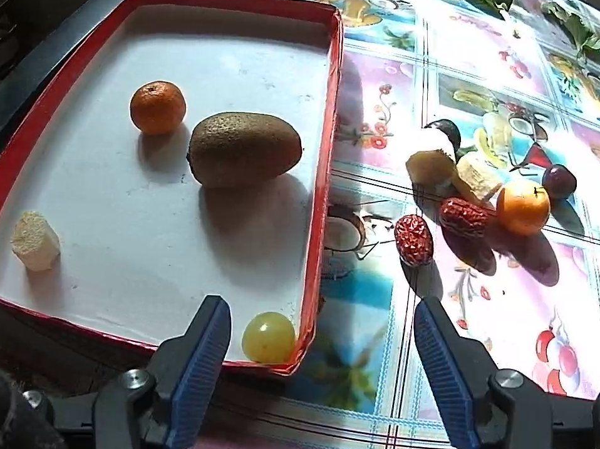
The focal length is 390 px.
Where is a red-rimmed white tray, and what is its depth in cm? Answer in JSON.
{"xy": [150, 242], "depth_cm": 19.2}
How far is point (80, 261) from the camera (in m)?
0.179
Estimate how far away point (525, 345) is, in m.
0.186
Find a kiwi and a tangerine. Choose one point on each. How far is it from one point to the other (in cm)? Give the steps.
Kiwi: at (233, 149), depth ≈ 18.5 cm
Tangerine: at (157, 103), depth ≈ 21.2 cm
Offset across the image ≈ 6.5 cm
Depth offset = 21.2 − 18.5 = 2.7 cm
Total distance = √(offset across the image² + depth offset²) = √(6.5² + 2.7²) = 7.0 cm
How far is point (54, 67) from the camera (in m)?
0.260
